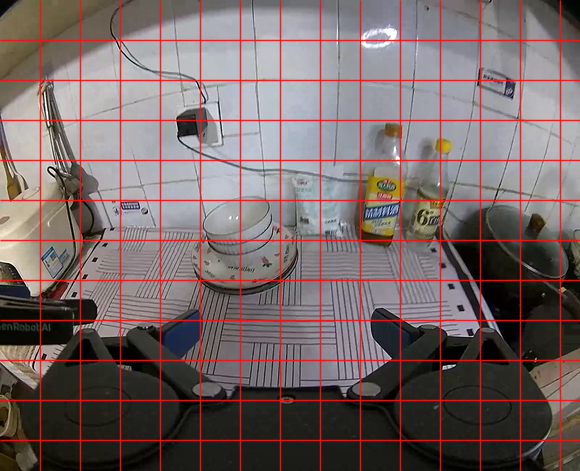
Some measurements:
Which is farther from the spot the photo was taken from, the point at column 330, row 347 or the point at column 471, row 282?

The point at column 471, row 282

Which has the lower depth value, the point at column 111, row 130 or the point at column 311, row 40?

The point at column 311, row 40

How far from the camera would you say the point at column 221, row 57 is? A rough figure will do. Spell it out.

Forty centimetres

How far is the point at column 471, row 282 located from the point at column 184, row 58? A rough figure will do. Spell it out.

Seventy-four centimetres

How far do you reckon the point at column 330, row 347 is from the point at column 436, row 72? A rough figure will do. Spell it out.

Fifty-five centimetres

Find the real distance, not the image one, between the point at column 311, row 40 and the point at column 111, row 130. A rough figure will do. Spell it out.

Forty-eight centimetres

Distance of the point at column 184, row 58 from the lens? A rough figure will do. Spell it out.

Forty centimetres

